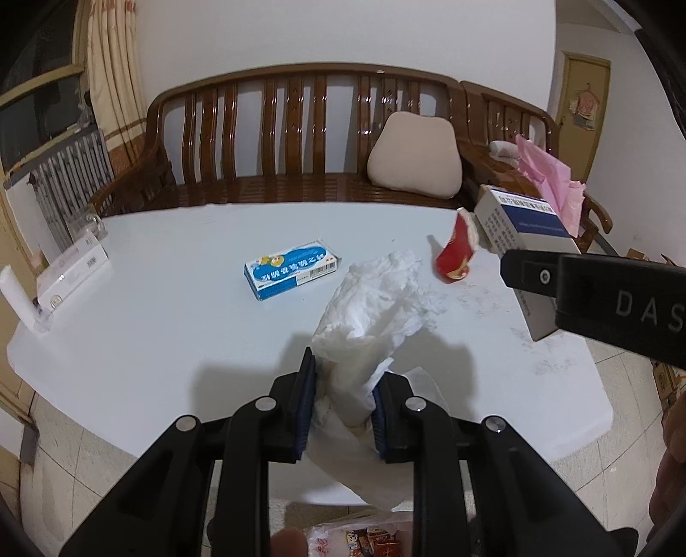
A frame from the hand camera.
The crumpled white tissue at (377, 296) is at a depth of 10.3 cm.
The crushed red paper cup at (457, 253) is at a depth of 32.9 cm.
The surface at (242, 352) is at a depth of 26.3 cm.
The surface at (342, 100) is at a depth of 107.2 cm.
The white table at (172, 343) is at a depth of 26.3 cm.
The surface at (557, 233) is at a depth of 11.3 cm.
